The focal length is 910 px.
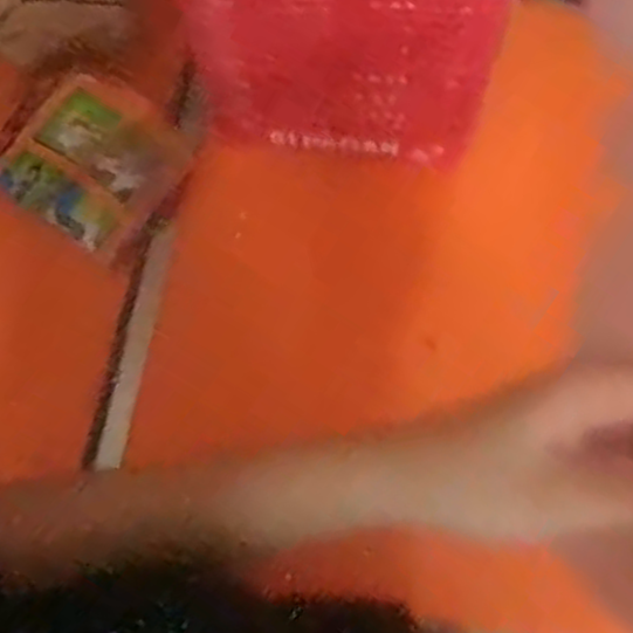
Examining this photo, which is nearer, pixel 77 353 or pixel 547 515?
pixel 547 515

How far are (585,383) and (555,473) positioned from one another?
0.032m

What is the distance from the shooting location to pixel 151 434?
0.627 metres

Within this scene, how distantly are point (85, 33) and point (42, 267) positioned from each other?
16.5 cm

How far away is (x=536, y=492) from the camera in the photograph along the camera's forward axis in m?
0.296

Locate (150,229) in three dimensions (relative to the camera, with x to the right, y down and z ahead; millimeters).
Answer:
(-117, -61, 648)

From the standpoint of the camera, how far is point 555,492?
296 mm

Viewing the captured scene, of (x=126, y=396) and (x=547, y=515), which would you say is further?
(x=126, y=396)

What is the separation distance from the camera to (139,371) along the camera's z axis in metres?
0.630

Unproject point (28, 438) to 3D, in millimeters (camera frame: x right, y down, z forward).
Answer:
(-200, 85, 649)

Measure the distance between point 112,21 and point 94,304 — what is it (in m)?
0.197

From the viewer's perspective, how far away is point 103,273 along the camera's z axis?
658 mm

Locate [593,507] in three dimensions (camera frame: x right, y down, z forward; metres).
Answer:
(0.091, 0.062, 0.293)

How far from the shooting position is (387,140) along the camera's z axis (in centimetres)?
61.4

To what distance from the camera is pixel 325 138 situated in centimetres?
62.1

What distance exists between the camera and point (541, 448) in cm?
29.7

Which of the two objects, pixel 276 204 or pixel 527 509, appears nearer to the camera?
pixel 527 509

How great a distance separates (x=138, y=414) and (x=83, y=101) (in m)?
0.219

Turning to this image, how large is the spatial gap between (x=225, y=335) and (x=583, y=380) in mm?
375

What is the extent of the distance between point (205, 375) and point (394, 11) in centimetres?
28.7

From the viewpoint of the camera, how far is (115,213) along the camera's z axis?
25.61 inches
